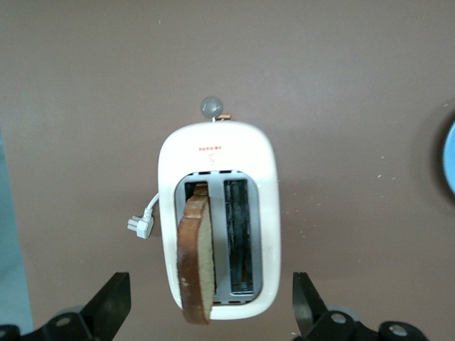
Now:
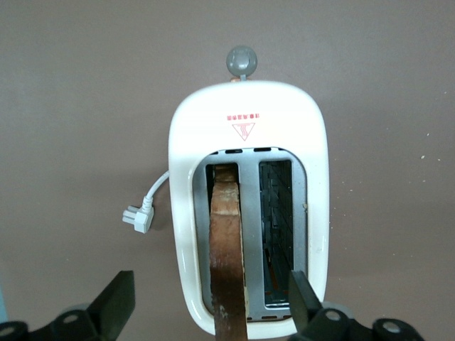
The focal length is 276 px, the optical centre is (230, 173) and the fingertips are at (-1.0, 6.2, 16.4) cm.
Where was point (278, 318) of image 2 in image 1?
[241, 303]
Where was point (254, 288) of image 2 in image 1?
[222, 278]
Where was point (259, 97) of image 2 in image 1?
[222, 134]
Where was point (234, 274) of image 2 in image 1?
[192, 256]
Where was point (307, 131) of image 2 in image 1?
[258, 158]
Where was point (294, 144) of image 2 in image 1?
[248, 167]
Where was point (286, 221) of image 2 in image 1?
[246, 226]
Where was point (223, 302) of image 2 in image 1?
[184, 275]
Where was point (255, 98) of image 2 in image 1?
[219, 135]
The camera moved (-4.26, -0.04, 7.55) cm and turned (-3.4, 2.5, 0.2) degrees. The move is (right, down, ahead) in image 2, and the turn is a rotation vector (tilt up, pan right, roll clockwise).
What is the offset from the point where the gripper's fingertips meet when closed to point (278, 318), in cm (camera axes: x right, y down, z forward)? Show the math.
In image 1: (241, 303)
Lens distortion: small
With the camera's turn undone = (241, 303) rotated by (3.4, -2.5, -0.2) degrees = (229, 283)
Disparity in x = 229 − 278 = -49 px
Pixels from centre = 229 − 230 = -1 px
Depth = (focal length × move right − pixels from centre × move ahead) / disparity = (276 × (-4.26) − (-1) × 7.55) / (-49) = (-1175.76 − (-7.55)) / (-49) = -1168.21 / (-49) = 23.8 cm
Right of the camera = (x − centre x) × depth / focal length = (278 − 230) × 23.8 / 276 = 4.1 cm
Down from the camera = (y − centre y) × depth / focal length = (318 − 173) × 23.8 / 276 = 12.5 cm
Offset = (right, down, depth) − fingertips = (4.1, 12.5, 23.8) − (-1.0, 6.2, 16.4) = (5.1, 6.3, 7.4) cm
Between the fingers? no
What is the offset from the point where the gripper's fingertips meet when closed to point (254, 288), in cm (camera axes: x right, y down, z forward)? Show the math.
In image 1: (222, 278)
Lens distortion: small
With the camera's turn undone = (222, 278) rotated by (3.4, -2.5, -0.2) degrees = (211, 260)
Disparity in x = 211 − 254 = -43 px
Pixels from centre = 211 − 230 = -19 px
Depth = (focal length × move right − pixels from centre × move ahead) / disparity = (276 × (-4.26) − (-19) × 7.55) / (-43) = (-1175.76 − (-143.45)) / (-43) = -1032.31 / (-43) = 24.0 cm
Right of the camera = (x − centre x) × depth / focal length = (254 − 230) × 24.0 / 276 = 2.1 cm
Down from the camera = (y − centre y) × depth / focal length = (288 − 173) × 24.0 / 276 = 10.0 cm
Offset = (right, down, depth) − fingertips = (2.1, 10.0, 24.0) − (-1.0, 6.2, 16.4) = (3.1, 3.8, 7.6) cm
Between the fingers? no
